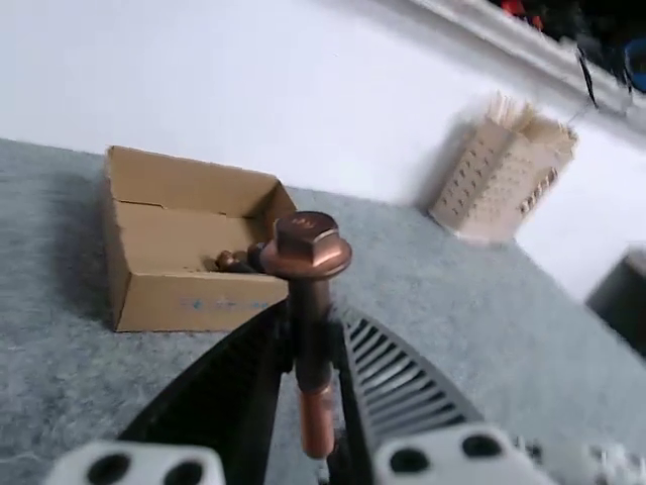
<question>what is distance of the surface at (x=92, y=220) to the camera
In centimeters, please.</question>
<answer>36.5 cm</answer>
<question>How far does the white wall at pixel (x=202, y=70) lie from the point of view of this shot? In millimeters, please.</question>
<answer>439 mm</answer>
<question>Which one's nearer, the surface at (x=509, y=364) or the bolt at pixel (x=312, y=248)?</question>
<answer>the bolt at pixel (x=312, y=248)</answer>
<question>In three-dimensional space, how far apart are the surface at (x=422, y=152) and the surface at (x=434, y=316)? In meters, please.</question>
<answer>0.262 m</answer>
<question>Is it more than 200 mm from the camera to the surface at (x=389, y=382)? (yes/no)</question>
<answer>no</answer>
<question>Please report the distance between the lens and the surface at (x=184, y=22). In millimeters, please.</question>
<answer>408 mm</answer>
